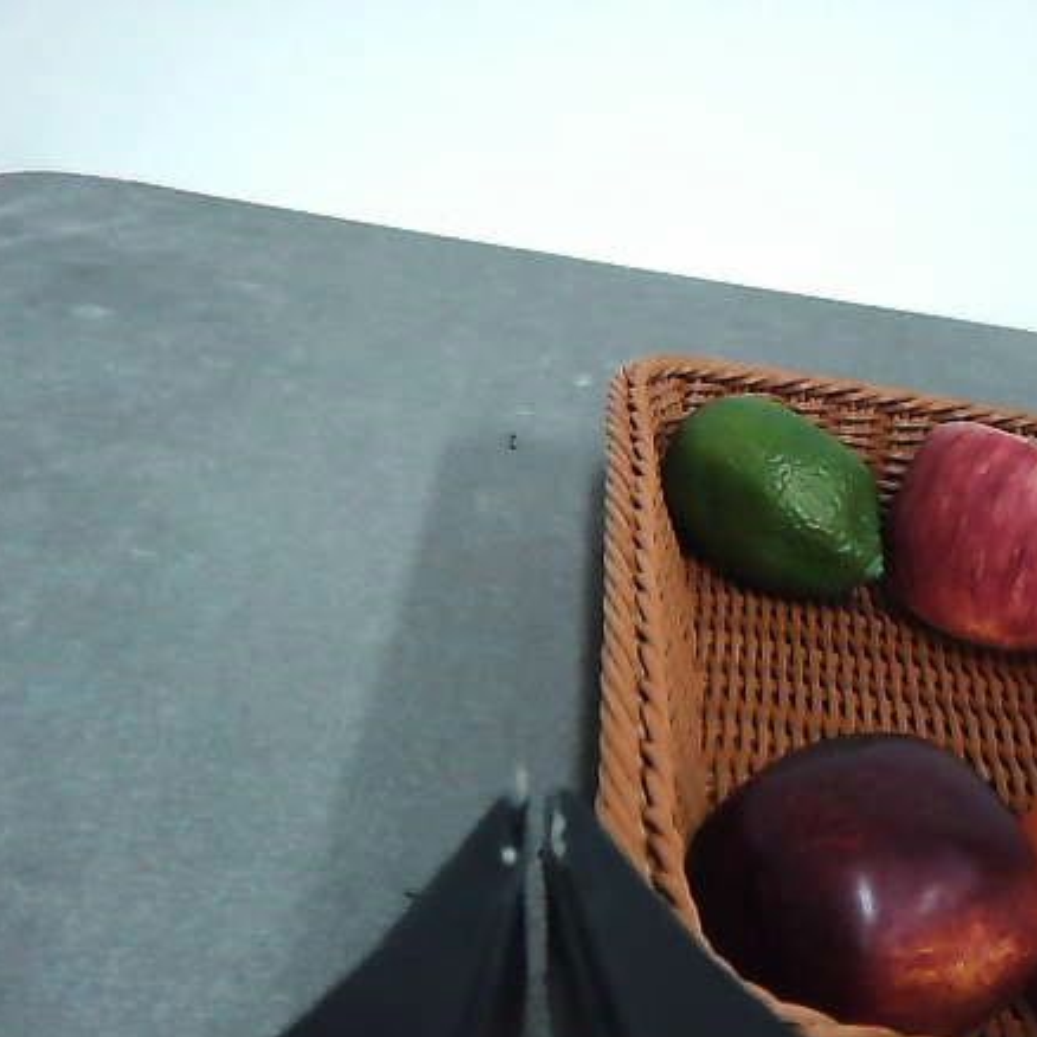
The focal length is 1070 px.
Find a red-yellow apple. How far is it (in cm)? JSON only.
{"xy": [1007, 526], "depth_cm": 32.7}
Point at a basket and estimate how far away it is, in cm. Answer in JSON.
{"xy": [723, 675], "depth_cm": 33.5}
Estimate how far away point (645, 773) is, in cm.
21.6
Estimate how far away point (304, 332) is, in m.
0.543
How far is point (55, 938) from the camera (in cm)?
23.5
